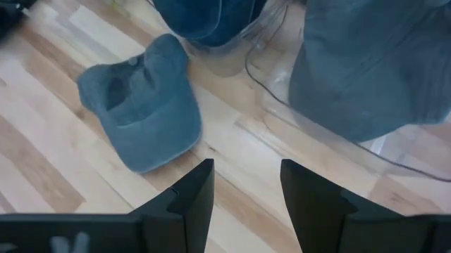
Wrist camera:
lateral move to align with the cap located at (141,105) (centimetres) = 14 left
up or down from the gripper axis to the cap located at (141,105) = down
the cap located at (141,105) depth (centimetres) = 33
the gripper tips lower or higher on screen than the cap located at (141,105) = lower
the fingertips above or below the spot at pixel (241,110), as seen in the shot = below
